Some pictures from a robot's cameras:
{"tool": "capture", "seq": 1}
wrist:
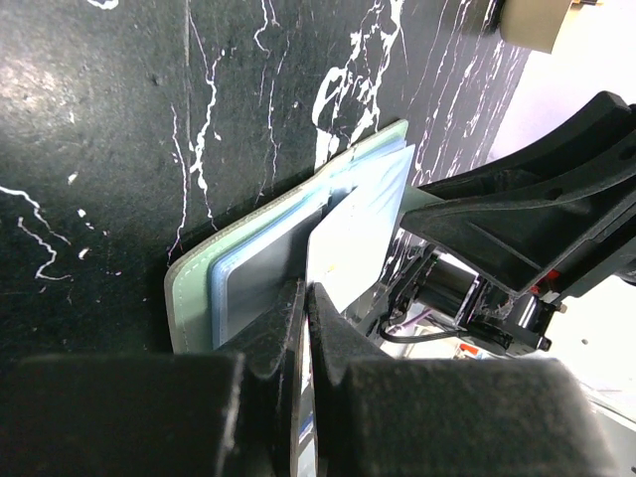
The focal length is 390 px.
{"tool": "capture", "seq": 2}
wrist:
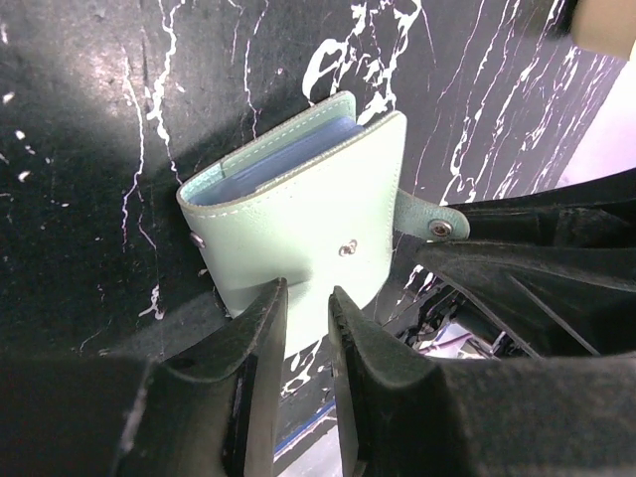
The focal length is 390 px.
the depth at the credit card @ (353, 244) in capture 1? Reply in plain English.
Approximately 18.7 centimeters.
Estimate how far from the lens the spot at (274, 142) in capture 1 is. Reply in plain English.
Close to 11.9 centimeters.
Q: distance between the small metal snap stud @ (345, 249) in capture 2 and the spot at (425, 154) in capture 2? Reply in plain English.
About 9.5 centimeters, straight-line.
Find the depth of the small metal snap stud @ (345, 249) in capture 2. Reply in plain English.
It's 15.4 centimeters away.
